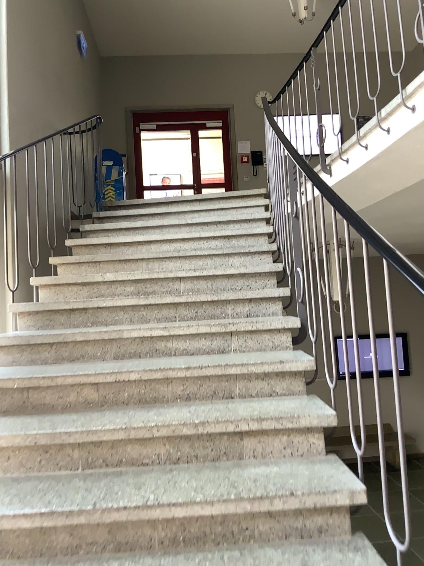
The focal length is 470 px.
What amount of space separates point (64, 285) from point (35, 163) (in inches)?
44.7

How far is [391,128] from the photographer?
2742 millimetres

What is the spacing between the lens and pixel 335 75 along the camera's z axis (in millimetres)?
3367

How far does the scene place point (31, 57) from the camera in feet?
13.6

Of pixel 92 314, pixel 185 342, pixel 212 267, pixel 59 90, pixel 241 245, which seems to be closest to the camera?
pixel 185 342

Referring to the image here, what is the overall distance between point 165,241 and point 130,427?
6.48ft

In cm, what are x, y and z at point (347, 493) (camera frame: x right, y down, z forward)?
(42, 68, 147)

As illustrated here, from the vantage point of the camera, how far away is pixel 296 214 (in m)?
2.54

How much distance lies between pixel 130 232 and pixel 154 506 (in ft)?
8.72

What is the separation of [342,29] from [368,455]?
2.80m

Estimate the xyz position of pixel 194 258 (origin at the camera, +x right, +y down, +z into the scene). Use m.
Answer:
(-0.12, -0.13, 3.25)

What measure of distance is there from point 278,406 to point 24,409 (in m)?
1.10

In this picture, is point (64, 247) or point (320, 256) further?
point (64, 247)

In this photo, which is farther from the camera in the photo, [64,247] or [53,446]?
[64,247]

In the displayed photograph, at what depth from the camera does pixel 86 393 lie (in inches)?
81.0

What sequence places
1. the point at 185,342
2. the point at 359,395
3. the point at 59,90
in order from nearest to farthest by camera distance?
the point at 359,395
the point at 185,342
the point at 59,90

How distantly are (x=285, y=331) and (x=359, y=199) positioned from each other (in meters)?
1.77

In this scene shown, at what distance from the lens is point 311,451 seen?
5.73ft

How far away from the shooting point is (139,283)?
9.75 feet

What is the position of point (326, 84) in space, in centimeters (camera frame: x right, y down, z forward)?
(86, -144, 351)

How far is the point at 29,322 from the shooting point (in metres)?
2.70

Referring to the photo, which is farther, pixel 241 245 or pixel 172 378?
pixel 241 245

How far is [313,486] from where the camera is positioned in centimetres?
149
